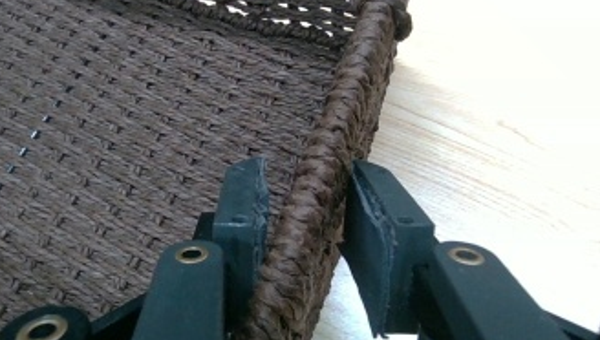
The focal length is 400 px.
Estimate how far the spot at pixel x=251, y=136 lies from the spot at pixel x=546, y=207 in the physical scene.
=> 5.8 inches
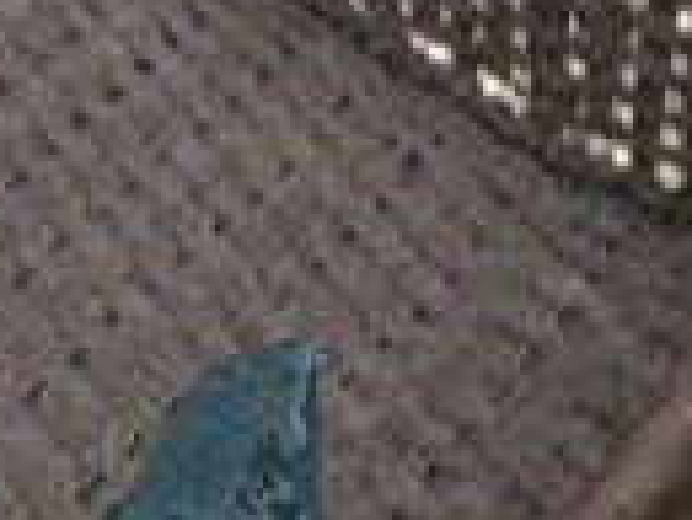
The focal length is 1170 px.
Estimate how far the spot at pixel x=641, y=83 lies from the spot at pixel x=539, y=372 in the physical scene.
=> 2.5 inches
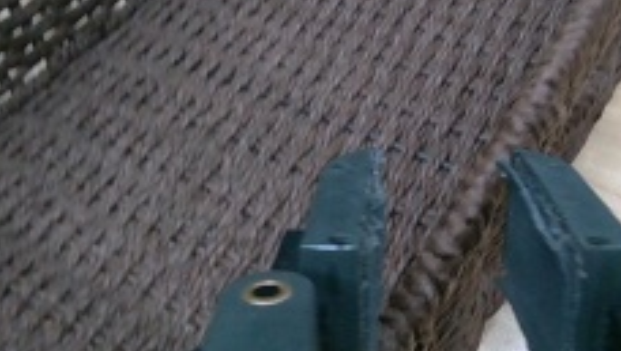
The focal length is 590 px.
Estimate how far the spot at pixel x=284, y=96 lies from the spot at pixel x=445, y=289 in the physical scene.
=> 7.7 inches
